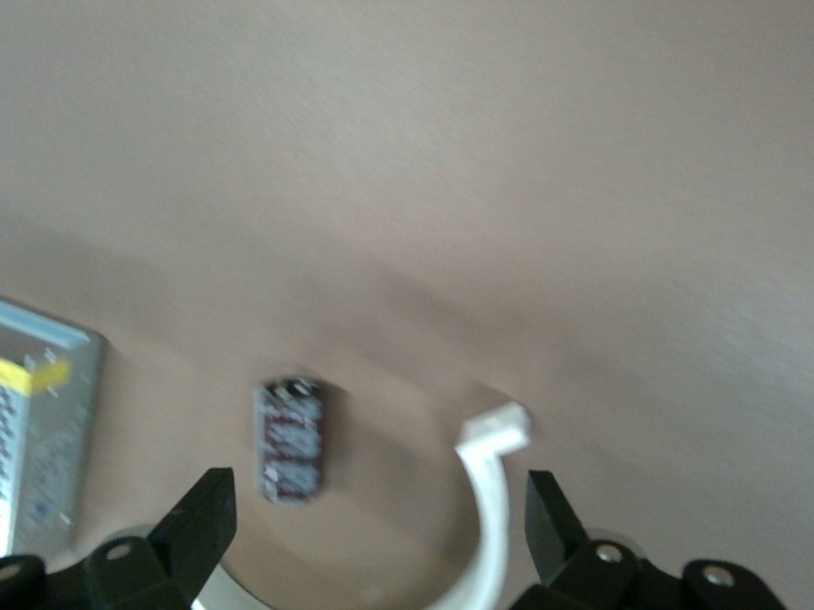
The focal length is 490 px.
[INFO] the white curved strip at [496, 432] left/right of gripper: right
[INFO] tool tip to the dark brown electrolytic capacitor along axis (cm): 4
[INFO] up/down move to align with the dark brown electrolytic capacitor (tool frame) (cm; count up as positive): 2
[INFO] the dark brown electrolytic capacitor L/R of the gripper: left
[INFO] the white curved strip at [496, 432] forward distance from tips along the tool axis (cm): 2
